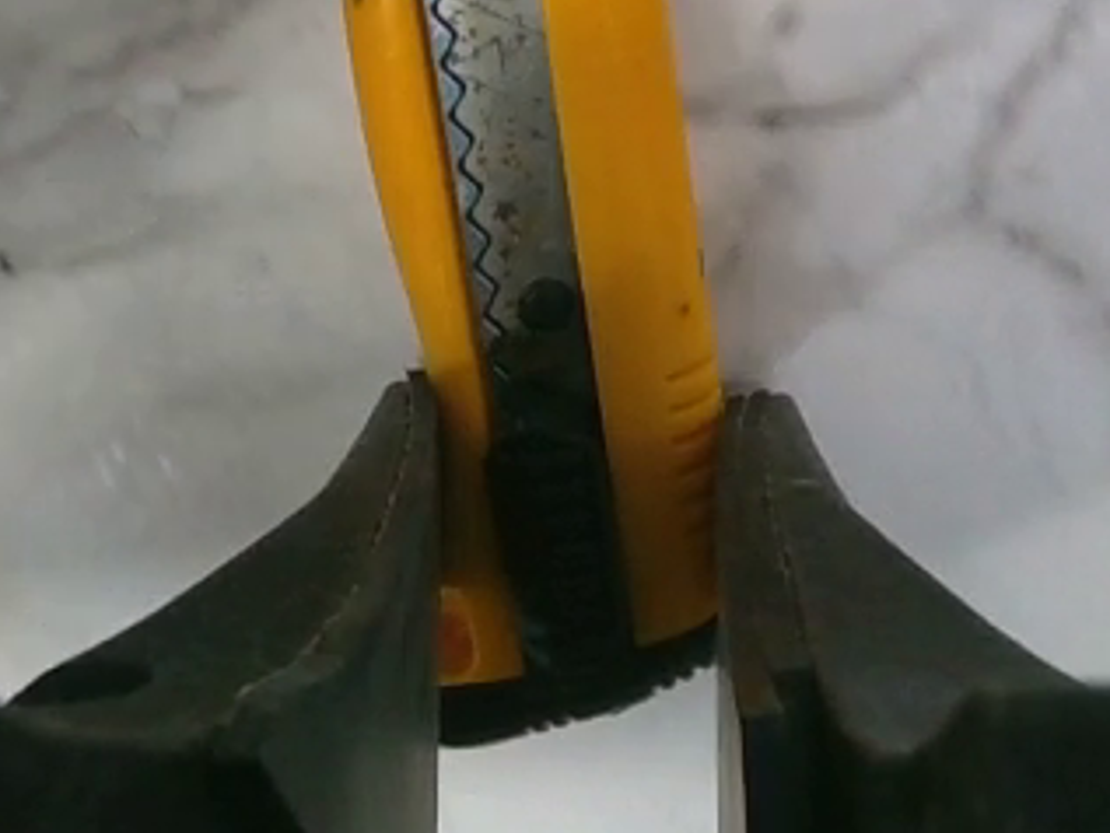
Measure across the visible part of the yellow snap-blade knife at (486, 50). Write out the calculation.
True size ≈ 2.9 cm
Endpoints: (356, 72), (667, 20)
Apparent size = √((667 - 356)² + (72 - 20)²) = 315 px
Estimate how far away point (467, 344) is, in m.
0.131
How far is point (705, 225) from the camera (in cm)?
14.6
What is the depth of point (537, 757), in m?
0.171
